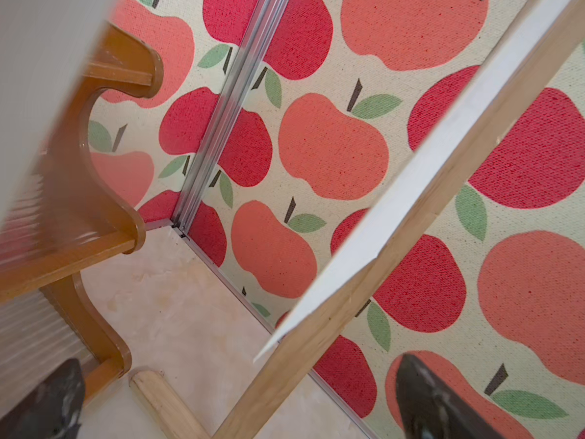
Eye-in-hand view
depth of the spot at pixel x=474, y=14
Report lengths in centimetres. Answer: 42.8
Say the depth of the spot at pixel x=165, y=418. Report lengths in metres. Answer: 0.338
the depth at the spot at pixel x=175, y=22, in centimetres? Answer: 41.9
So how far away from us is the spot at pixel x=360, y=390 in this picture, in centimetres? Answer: 57.1
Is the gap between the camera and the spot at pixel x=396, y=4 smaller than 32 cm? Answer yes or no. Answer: No.
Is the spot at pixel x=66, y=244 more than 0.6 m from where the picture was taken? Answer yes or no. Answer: No.
